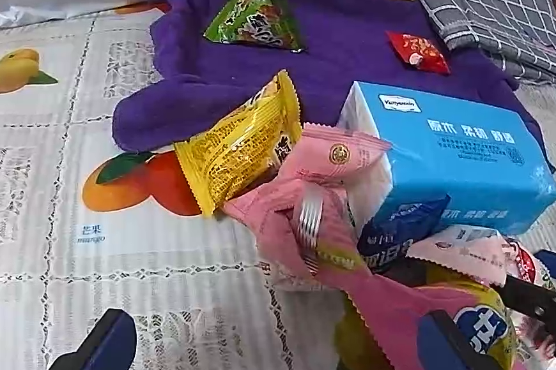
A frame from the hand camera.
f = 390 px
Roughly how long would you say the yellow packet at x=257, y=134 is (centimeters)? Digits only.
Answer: 7.9
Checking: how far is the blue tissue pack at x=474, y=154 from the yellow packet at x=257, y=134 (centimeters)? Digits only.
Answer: 13.5
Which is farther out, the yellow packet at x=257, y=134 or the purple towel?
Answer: purple towel
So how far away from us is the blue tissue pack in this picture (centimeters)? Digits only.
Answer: 22.4
